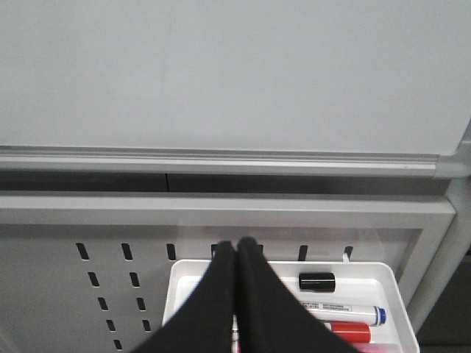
1. Suppose a robot drags the black cap at (311, 281) a little to the left. Relative to the image, is that toward the centre or away from the centre?
a: away from the centre b: toward the centre
b
2. Laying a cloth over one half of the frame, left or right, which half leaves the black cap at (311, 281) uncovered?
a: right b: left
b
